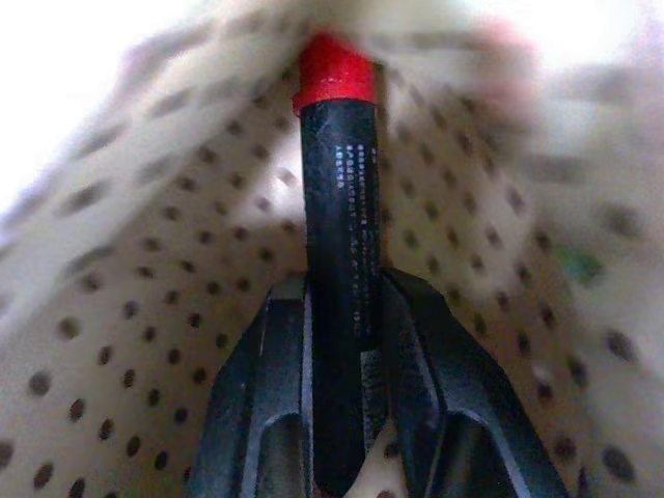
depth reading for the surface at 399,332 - 3.2 inches
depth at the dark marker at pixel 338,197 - 3.5 inches
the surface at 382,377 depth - 3.7 inches
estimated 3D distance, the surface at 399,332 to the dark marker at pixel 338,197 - 1.2 inches
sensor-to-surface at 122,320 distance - 3.8 inches
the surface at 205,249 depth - 4.3 inches
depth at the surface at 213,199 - 4.2 inches
